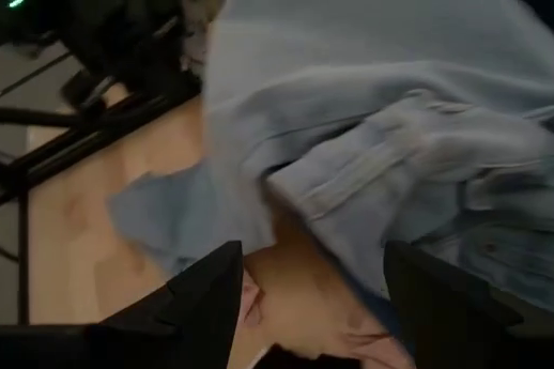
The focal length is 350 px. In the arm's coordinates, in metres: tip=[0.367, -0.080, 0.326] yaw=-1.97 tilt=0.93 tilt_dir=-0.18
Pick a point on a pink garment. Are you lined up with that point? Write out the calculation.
Pink garment: at (388, 368)
Spot straight below the gripper: (370, 357)
Offset right in the image ≈ 0.018 m
Offset up in the image ≈ -0.011 m
Image right, in the arm's axes = (cos(yaw), sin(yaw)) = (cos(-1.97), sin(-1.97)) = (-0.389, -0.921)
Image up, in the arm's axes = (-sin(yaw), cos(yaw)) = (0.921, -0.389)
Move = offset right * image right + offset up * image up = 0.018 * (-0.389, -0.921) + (-0.011) * (0.921, -0.389) = (-0.017, -0.012) m
New position = tip + move = (0.367, -0.080) + (-0.017, -0.012) = (0.350, -0.092) m
Distance to move = sqrt((-0.017)^2 + (-0.012)^2) = 0.021 m
Lined up (within 0.02 m)? 0.021 >= 0.02, so no
